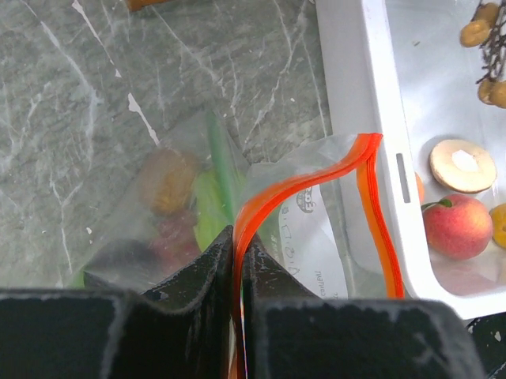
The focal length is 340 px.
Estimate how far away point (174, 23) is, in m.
0.380
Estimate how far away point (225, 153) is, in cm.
37.0
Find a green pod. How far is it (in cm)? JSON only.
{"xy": [213, 198], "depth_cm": 35.9}
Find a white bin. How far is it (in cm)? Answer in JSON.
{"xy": [350, 95], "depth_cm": 33.3}
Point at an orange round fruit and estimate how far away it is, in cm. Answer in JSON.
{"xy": [166, 180], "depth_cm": 35.2}
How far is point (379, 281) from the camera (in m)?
0.394
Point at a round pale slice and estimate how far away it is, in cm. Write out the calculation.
Location: (462, 166)
Edges: (431, 150), (494, 181)
Size in the image = √((494 - 431)² + (181 - 150)²) = 70 px
Actual size ≈ 8.1 cm
Depth = focal length × actual size / size in the image = 340 × 8.1 / 70 = 39.3 cm
